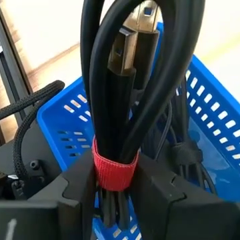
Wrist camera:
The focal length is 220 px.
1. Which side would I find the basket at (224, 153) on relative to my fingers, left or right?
right
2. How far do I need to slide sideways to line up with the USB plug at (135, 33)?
4mm right
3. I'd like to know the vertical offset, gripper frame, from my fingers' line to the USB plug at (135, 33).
58mm up
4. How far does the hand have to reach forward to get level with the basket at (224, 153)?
49mm
